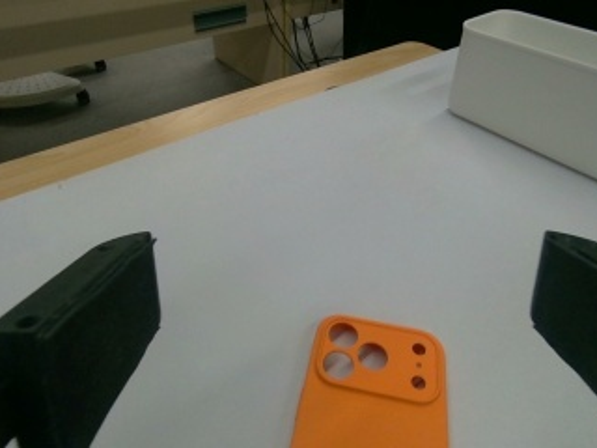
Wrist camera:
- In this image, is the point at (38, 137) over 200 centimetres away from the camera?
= Nope
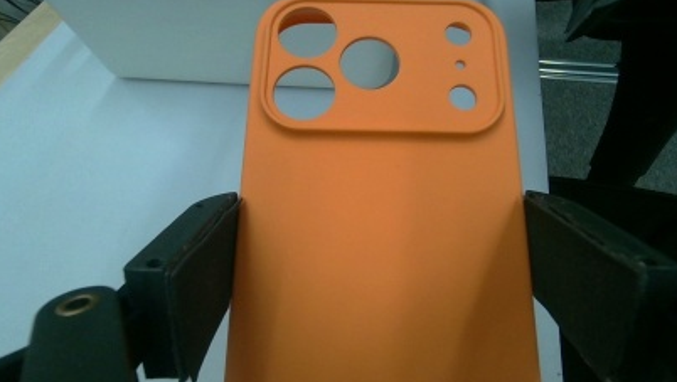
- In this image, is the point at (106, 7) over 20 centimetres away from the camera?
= Yep
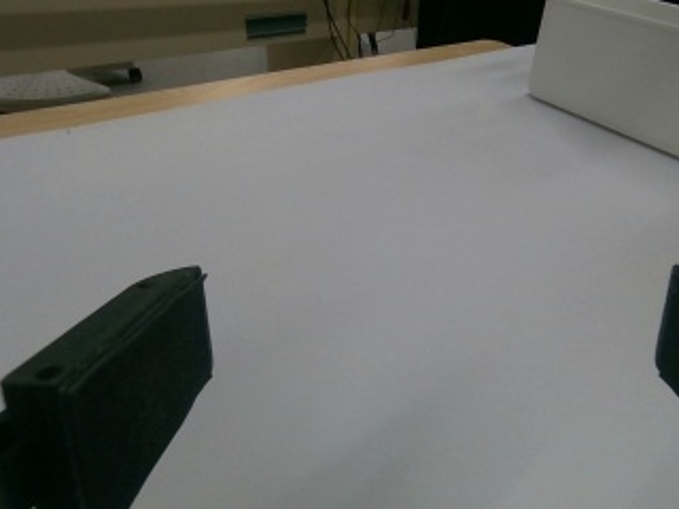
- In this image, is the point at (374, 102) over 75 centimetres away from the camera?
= Nope
